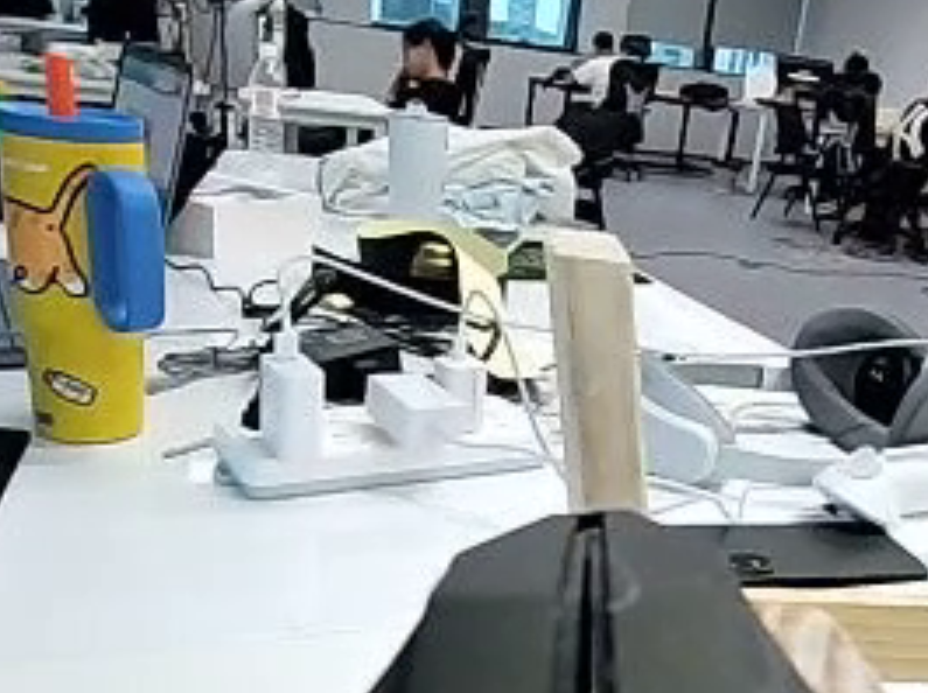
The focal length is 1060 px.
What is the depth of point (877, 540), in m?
0.69
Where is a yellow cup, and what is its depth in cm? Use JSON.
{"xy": [85, 236], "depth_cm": 65.6}
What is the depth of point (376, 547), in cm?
62.1
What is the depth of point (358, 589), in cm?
56.9
